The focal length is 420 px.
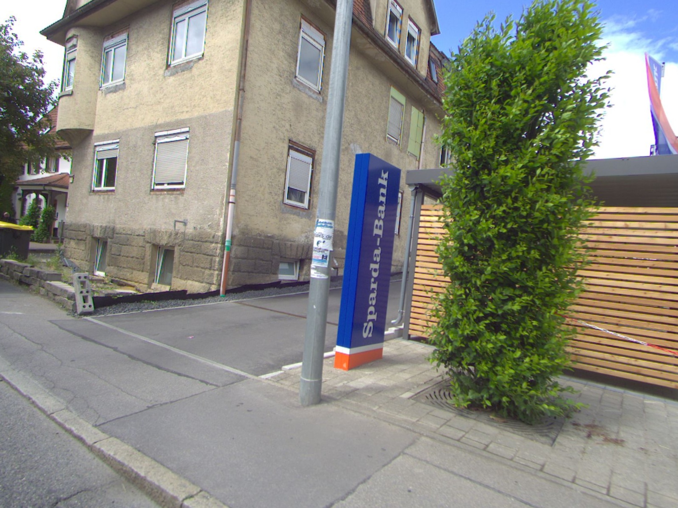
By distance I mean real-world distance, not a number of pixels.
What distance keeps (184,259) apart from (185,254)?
0.43 ft

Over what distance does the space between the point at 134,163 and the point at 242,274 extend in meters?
4.96

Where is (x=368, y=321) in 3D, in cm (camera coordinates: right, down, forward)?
(36, 80, 513)

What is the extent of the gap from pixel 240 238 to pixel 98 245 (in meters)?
6.51

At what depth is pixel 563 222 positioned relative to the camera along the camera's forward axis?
3.60 meters

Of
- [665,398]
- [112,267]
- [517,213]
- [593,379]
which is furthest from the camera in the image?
[112,267]

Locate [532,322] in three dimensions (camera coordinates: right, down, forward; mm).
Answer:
(1795, 611, 3815)

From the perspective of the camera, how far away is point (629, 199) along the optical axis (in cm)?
647

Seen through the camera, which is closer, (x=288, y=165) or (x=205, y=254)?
(x=205, y=254)

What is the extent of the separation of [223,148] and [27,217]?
28542 millimetres

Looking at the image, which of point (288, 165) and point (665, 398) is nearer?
point (665, 398)

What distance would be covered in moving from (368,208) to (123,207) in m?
10.0

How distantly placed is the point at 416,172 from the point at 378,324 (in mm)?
2681

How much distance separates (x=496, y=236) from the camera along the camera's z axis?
378 centimetres

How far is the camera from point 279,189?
11099 mm

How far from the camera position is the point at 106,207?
42.8 ft

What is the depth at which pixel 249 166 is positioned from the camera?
10247 mm

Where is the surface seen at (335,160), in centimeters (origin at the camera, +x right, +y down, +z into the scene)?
(-3, -83, 385)

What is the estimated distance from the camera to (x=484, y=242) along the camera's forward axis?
3860 mm

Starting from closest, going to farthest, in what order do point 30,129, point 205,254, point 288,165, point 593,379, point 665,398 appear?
point 665,398, point 593,379, point 205,254, point 288,165, point 30,129

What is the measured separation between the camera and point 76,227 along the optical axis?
14.1 meters

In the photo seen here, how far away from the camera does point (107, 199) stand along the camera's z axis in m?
13.0

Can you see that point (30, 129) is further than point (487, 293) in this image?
Yes
